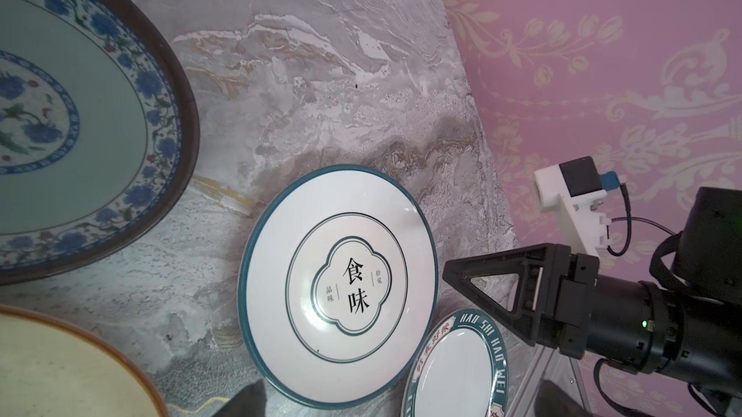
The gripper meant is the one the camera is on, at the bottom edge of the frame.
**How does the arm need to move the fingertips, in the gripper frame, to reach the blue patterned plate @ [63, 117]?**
0.169 m left / 0.073 m up / 0.095 m forward

